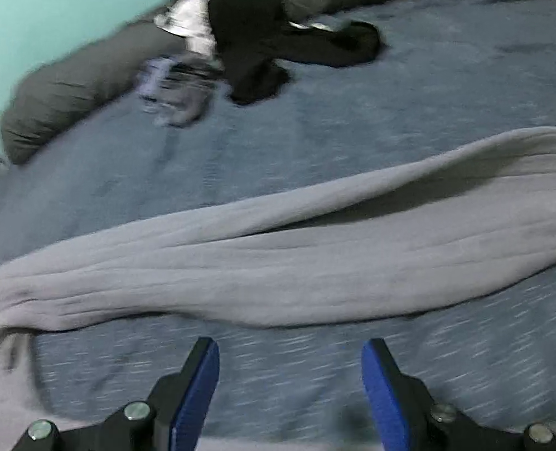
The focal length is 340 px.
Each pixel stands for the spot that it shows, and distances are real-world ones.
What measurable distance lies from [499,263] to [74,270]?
372mm

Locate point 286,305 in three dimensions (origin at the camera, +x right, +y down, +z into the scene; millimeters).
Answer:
(6, 57, 239)

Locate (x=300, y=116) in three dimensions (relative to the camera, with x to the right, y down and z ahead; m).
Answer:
(0.027, -0.139, 0.418)

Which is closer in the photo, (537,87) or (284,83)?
(537,87)

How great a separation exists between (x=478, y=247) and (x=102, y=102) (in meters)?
0.973

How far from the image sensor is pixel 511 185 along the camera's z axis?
217 mm

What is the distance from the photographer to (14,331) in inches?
12.94

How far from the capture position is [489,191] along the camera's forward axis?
0.734 ft

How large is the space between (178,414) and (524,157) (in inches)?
11.09

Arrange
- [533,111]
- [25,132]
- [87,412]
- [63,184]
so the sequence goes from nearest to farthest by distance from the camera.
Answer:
[87,412], [533,111], [63,184], [25,132]

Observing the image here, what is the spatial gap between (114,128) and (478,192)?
0.729m

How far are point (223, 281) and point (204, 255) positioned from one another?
35 millimetres

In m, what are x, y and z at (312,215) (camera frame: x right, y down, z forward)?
(0.027, -0.008, 0.270)

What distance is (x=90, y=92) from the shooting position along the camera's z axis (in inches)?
31.89

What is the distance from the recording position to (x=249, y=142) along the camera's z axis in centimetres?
41.7

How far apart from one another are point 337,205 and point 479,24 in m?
0.506

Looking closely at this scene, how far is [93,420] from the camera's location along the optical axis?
230 millimetres

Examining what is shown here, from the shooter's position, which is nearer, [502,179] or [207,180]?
[502,179]

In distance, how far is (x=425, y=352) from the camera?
0.604 feet

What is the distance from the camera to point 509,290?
0.184m

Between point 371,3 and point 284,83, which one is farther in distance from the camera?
point 371,3

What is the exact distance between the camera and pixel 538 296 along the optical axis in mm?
170

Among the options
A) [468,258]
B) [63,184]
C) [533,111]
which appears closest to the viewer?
[468,258]
